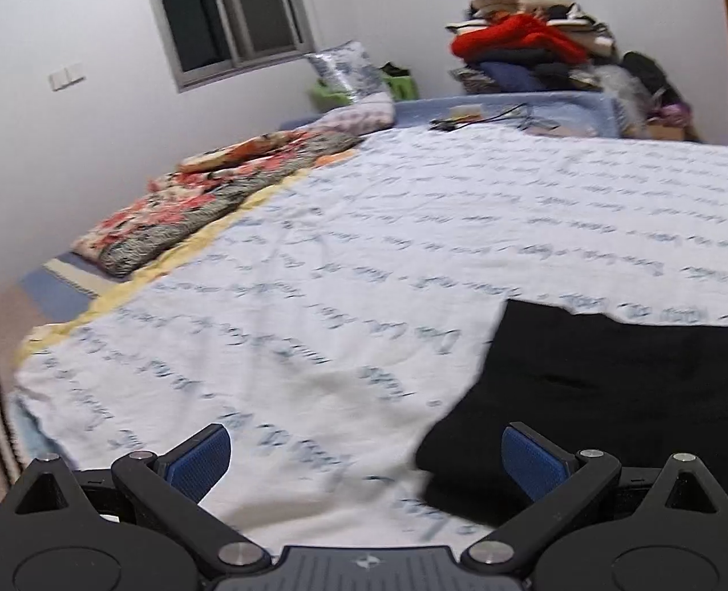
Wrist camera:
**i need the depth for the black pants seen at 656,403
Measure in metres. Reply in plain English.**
Seen from the camera, the black pants seen at 656,403 lies at a depth of 0.187 metres.

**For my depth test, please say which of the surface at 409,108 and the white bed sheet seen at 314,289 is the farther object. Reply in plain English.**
When the surface at 409,108 and the white bed sheet seen at 314,289 are compared by camera distance, the farther is the surface at 409,108.

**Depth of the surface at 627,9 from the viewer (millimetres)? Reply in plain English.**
In camera coordinates, the surface at 627,9 has a depth of 1780 millimetres.

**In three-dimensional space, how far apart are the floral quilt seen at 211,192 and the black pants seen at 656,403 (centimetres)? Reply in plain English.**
The straight-line distance between the floral quilt seen at 211,192 and the black pants seen at 656,403 is 109.6 centimetres.

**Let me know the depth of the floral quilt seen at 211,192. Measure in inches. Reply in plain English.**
Along the camera's viewing axis, the floral quilt seen at 211,192 is 42.0 inches out.

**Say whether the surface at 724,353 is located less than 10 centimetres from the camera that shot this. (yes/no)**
no

